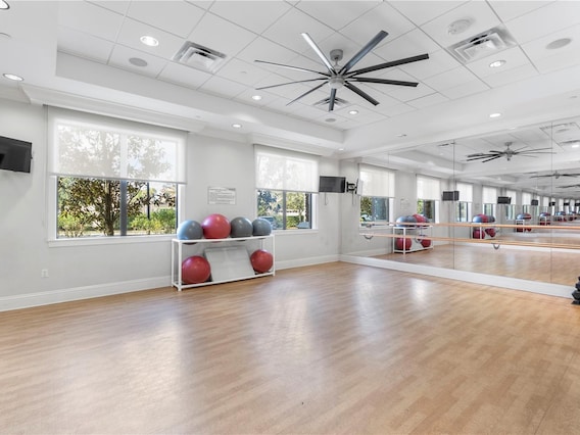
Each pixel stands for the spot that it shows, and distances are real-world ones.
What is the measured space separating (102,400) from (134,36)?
3901 millimetres

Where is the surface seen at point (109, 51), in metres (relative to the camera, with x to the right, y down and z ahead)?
(-2.38, -2.20, 4.19)

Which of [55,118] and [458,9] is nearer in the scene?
[458,9]

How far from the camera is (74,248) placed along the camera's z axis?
514cm

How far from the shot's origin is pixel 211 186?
6.58 m

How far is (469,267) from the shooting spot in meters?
6.17

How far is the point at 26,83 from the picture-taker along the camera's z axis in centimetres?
442

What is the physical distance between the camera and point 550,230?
5.20 meters

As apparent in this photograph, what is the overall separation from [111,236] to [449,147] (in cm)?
687

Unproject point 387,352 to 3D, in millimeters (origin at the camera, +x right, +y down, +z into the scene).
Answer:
(981, 1355, 3040)

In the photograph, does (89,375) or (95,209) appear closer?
(89,375)

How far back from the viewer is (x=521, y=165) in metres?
5.60

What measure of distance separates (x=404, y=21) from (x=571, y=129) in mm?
3902

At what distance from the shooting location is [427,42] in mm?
3739

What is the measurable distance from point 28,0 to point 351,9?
9.67ft

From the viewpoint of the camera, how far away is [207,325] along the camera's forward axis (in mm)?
3899

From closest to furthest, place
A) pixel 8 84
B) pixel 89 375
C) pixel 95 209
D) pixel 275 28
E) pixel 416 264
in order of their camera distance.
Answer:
pixel 89 375 < pixel 275 28 < pixel 8 84 < pixel 95 209 < pixel 416 264

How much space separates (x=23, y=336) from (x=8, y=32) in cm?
326

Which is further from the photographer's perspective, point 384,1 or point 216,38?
point 216,38

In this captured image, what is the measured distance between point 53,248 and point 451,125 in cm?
731

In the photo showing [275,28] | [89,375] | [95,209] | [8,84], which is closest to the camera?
[89,375]

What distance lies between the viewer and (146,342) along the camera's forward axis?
3.41m

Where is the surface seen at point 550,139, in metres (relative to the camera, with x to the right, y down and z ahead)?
(4.58, -1.37, 5.20)
